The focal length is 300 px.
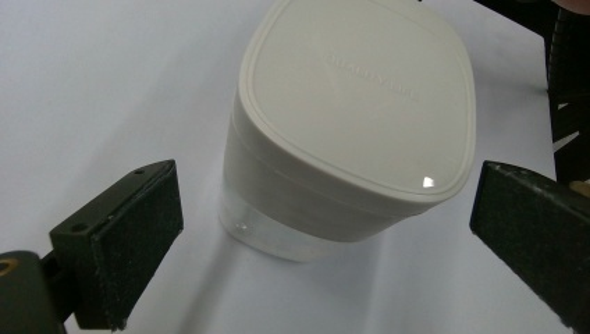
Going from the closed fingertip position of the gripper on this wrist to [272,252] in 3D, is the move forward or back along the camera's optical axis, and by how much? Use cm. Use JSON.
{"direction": "forward", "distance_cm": 6.1}

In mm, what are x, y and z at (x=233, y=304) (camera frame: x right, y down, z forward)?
(-33, 72, 159)

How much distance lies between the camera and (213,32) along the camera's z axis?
0.765 ft

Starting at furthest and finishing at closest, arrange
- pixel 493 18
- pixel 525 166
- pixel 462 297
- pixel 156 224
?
pixel 493 18
pixel 525 166
pixel 462 297
pixel 156 224

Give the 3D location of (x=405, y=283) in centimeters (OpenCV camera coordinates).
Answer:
(6.9, 7.3, 18.8)

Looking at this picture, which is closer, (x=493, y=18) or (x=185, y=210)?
(x=185, y=210)

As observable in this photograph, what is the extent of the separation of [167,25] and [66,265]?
0.699 ft

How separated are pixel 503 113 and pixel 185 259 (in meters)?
0.295

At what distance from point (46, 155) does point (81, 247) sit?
5.76 inches

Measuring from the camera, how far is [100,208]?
0.068 m

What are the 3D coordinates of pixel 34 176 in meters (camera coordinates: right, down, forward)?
(-0.140, 0.005, 0.161)

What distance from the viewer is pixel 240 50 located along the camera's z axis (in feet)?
0.762

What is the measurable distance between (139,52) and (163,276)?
0.153 meters

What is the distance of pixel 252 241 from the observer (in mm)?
171

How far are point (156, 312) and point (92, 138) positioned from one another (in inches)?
4.19

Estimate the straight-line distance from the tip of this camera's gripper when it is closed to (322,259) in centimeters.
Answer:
8.8

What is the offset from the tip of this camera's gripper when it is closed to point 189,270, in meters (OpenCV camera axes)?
(-0.066, 0.053, 0.049)

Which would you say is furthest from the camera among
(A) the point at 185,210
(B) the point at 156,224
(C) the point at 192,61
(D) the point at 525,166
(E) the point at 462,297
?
(D) the point at 525,166

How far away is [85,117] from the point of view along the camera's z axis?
18.1 cm

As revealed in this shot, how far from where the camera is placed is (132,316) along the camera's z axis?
146mm

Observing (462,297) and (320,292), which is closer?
(320,292)

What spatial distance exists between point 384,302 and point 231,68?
189mm

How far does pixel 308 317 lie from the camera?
166 millimetres

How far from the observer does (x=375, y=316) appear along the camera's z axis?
0.175 meters

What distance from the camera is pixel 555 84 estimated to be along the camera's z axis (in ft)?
1.015

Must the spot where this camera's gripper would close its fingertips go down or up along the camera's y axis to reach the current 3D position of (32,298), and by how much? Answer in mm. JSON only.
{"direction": "down", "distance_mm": 21}

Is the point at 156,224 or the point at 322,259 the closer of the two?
the point at 156,224
